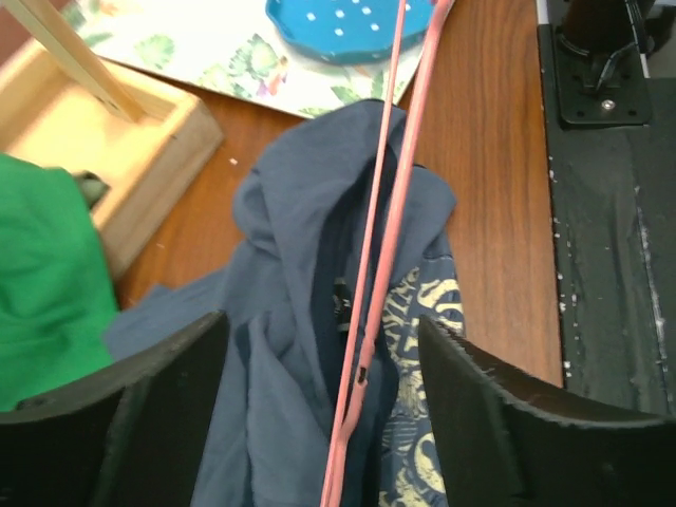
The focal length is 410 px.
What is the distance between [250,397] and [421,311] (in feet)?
0.46

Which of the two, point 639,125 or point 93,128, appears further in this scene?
point 93,128

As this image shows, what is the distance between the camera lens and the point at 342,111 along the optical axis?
32.3cm

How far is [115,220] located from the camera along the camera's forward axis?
33.9cm

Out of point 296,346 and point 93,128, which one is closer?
point 296,346

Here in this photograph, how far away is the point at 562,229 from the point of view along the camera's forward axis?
321 mm

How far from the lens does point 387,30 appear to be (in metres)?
0.41

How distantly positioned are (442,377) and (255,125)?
0.36 metres

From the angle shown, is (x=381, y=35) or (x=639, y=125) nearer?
(x=639, y=125)

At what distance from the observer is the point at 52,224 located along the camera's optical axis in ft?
1.06

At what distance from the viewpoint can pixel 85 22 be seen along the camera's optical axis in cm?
51.5

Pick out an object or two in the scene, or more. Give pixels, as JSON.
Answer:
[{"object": "hanger", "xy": [389, 236]}]

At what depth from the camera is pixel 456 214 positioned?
342mm

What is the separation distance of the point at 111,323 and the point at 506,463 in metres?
0.33

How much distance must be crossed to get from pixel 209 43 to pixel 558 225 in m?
0.41

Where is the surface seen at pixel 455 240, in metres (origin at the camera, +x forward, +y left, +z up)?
(0.334, -0.090, 0.013)

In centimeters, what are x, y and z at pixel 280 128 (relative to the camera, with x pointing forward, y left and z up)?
(40.6, 6.4, 12.7)

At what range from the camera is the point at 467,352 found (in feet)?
0.35
